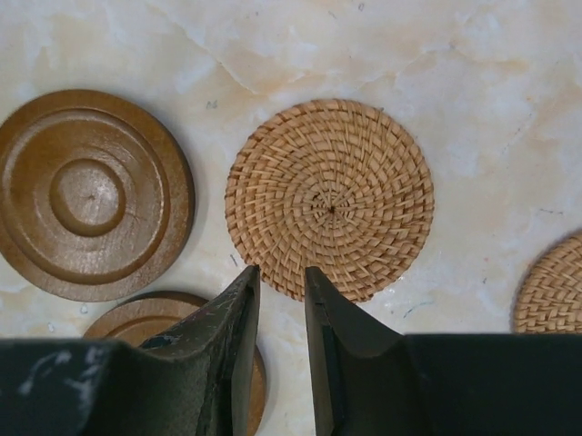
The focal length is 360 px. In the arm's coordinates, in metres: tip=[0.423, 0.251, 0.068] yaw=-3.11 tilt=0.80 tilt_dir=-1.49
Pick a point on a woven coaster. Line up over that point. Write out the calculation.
Woven coaster: pixel (330, 185)
Where the gripper would land: (286, 253)
Error right in the picture: about 0.022 m
Error up in the picture: about 0.035 m
Picture right, in the arm's axes = (cos(yaw), sin(yaw)) = (cos(-3.11), sin(-3.11)) = (-1.000, -0.032)
Picture up, in the arm's axes = (-sin(yaw), cos(yaw)) = (0.032, -1.000)
Move = error right * picture right + error up * picture up = 0.022 * (-1.000, -0.032) + 0.035 * (0.032, -1.000) = (-0.021, -0.036) m
New position = tip + move = (0.423, 0.251) + (-0.021, -0.036) = (0.402, 0.215) m
Length of the move = sqrt((-0.021)^2 + (-0.036)^2) = 0.042 m
Already lined up (within 0.02 m)? 0.042 >= 0.02, so no
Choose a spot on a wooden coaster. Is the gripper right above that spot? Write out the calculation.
Wooden coaster: pixel (97, 188)
Where the gripper would land: (286, 253)
Error right in the picture: about -0.100 m
Error up in the picture: about 0.033 m
Picture right, in the arm's axes = (cos(yaw), sin(yaw)) = (cos(-3.11), sin(-3.11)) = (-1.000, -0.032)
Picture up, in the arm's axes = (-sin(yaw), cos(yaw)) = (0.032, -1.000)
Move = error right * picture right + error up * picture up = -0.100 * (-1.000, -0.032) + 0.033 * (0.032, -1.000) = (0.101, -0.030) m
New position = tip + move = (0.423, 0.251) + (0.101, -0.030) = (0.524, 0.221) m
Length of the move = sqrt(0.101^2 + (-0.030)^2) = 0.105 m
Lined up (within 0.02 m)? 0.105 >= 0.02, so no
